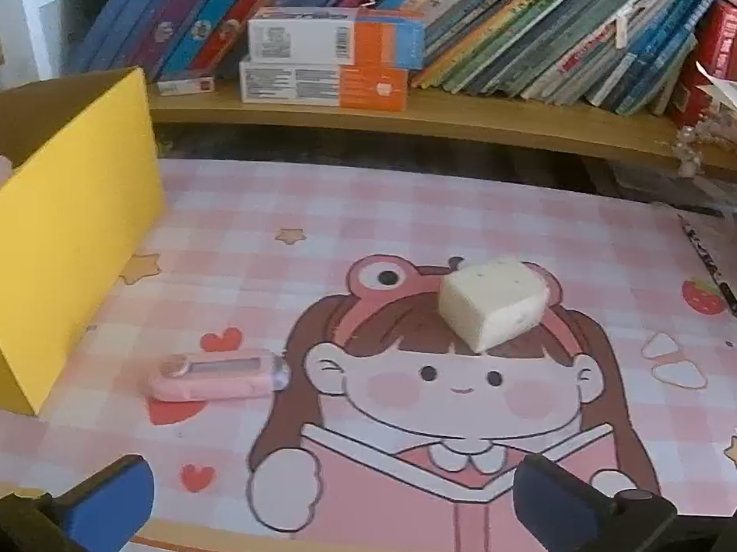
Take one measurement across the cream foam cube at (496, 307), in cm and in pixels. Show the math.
Actual size ~ 4.7 cm
Opposite edges: (475, 265), (512, 338)
Size in pixels = sqrt((512 - 475)**2 + (338 - 265)**2) = 82 px
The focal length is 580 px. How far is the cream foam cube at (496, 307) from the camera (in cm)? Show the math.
Distance = focal length * actual size / size in pixels = 580 * 4.7 / 82 = 33.2 cm
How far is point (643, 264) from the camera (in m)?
0.379
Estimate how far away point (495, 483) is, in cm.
25.9
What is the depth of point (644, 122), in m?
0.474
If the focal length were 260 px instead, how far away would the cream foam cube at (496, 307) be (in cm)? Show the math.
Distance = focal length * actual size / size in pixels = 260 * 4.7 / 82 = 14.9 cm
